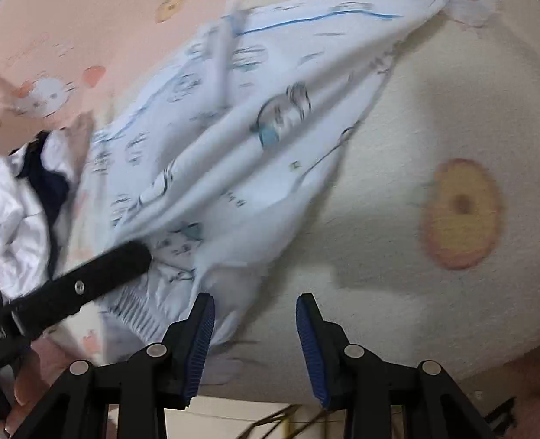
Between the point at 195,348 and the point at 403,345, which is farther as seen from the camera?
the point at 403,345

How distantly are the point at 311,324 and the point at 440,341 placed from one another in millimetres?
82

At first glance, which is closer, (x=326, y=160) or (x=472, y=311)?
(x=472, y=311)

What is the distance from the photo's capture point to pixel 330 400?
0.201 feet

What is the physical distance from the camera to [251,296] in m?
0.17

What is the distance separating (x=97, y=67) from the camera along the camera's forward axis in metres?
0.43

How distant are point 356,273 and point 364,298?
1.5 cm

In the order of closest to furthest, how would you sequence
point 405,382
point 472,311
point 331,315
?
point 405,382 < point 472,311 < point 331,315

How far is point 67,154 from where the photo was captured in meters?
0.36

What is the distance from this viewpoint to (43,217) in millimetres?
325

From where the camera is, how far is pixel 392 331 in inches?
4.93

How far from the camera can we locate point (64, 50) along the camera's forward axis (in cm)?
38.8

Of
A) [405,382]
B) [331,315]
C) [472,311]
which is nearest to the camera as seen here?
[405,382]

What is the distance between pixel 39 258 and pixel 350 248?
0.47m

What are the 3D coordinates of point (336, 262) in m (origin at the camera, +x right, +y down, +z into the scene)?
(0.038, 0.024, 0.149)

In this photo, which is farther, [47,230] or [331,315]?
[47,230]

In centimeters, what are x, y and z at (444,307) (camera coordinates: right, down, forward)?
(9.4, 4.4, 11.4)

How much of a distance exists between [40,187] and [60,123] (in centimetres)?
26.5

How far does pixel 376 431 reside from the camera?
44 mm

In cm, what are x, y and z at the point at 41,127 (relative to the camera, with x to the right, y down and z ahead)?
(-60.5, -26.6, 48.6)

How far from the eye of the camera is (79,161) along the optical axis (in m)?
0.38

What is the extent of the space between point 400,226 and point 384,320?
5.2cm

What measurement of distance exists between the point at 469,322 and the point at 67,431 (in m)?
0.17
